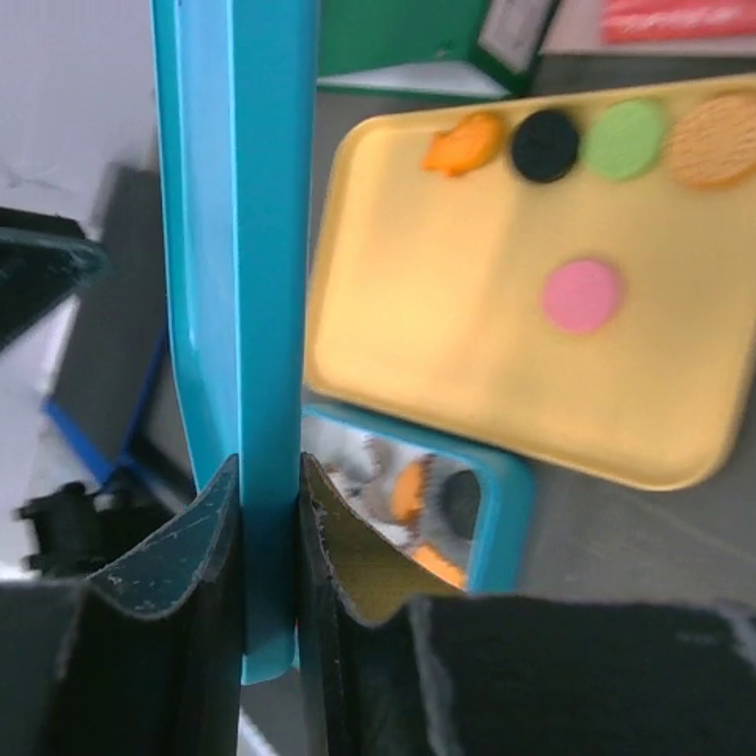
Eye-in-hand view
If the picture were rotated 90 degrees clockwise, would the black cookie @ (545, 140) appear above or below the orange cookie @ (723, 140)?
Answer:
Above
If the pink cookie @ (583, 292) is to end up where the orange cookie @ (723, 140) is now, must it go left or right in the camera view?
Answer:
Right
